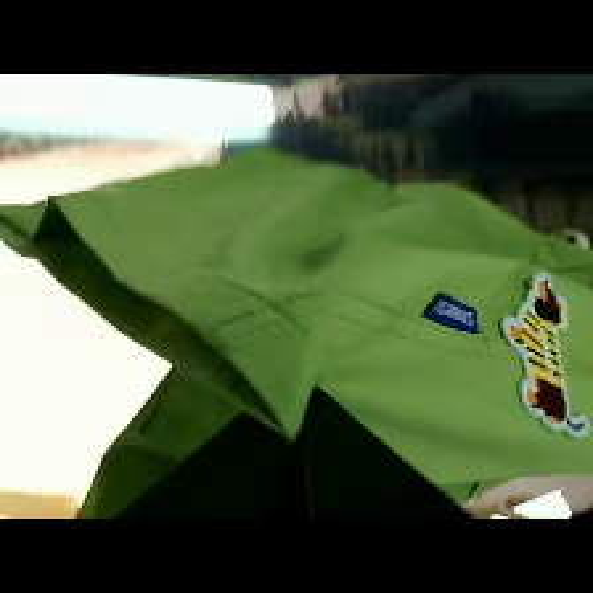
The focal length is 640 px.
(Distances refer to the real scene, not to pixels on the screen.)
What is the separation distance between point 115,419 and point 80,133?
6.86 inches

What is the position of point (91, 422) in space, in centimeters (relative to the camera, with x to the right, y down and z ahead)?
(-11.0, 6.9, 37.7)

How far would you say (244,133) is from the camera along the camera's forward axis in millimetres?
425

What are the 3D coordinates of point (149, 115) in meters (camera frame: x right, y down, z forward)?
(-0.081, -0.122, 0.405)

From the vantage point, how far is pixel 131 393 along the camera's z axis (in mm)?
387

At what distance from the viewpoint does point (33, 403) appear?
365 mm

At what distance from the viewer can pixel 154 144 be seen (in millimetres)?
405

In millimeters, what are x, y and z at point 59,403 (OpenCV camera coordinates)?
(-127, 57, 371)

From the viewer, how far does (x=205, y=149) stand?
1.360ft

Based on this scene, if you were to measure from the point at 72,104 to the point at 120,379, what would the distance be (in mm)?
169

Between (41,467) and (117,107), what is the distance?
8.73 inches

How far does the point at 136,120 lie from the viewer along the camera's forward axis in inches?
15.78

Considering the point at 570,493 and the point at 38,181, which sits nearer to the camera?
the point at 38,181

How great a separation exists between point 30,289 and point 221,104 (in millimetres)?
172

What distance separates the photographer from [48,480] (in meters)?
0.365

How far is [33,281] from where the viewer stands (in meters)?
0.366

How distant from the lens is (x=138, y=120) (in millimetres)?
401

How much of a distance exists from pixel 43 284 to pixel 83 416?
0.081 m

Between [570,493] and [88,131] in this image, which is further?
[570,493]
